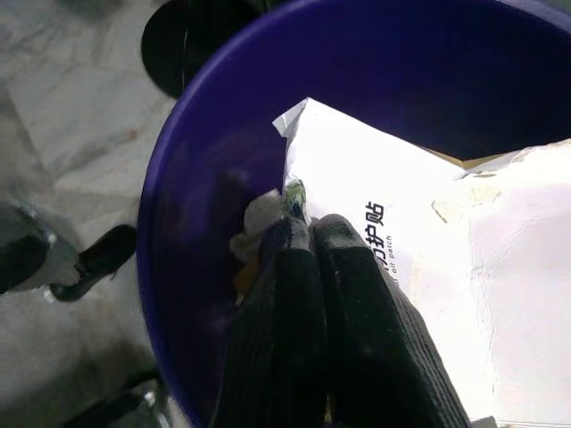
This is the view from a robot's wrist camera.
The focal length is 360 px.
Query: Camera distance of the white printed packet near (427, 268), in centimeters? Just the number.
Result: 12.1
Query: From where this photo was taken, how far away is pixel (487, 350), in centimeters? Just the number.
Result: 11.3
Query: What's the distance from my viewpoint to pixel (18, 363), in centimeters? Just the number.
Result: 63.3
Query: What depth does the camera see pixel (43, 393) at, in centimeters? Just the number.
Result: 62.3
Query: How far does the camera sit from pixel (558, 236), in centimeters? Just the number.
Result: 12.1
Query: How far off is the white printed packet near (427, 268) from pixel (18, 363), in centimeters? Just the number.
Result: 76.9
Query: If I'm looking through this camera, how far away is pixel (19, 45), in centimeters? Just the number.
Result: 82.9
